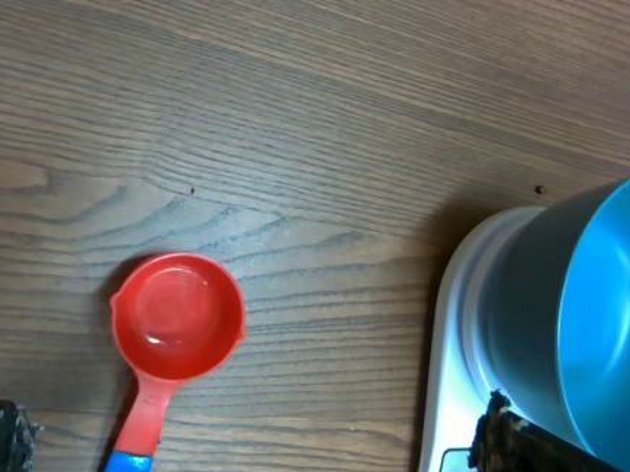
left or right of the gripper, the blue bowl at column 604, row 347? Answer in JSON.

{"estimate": "right"}

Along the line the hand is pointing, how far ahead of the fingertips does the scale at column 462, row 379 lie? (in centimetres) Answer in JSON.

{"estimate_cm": 16.1}

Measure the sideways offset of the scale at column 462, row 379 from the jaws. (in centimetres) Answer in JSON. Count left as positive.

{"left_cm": -12.9}

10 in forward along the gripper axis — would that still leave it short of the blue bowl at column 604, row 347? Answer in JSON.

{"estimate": false}

